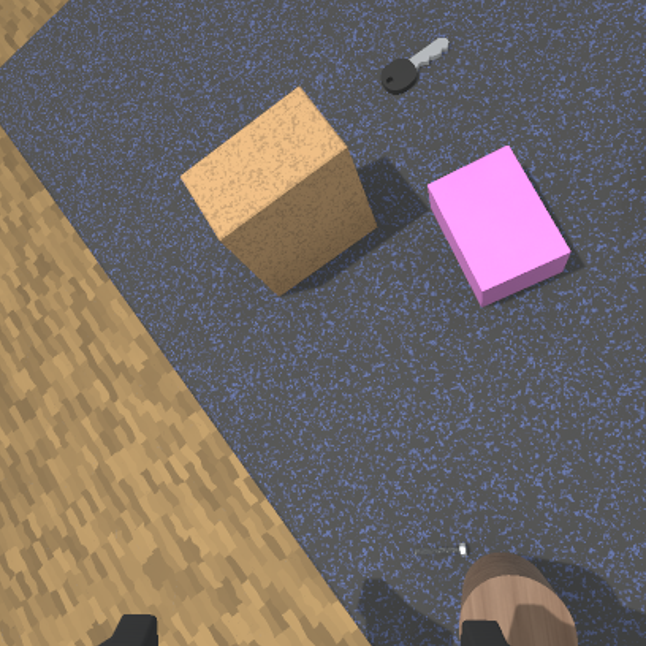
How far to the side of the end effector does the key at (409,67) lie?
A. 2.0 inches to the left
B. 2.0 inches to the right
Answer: B. 2.0 inches to the right
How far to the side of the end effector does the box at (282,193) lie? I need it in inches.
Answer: 0.4 inches to the left
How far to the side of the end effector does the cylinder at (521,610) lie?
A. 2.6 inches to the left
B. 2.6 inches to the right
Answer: B. 2.6 inches to the right
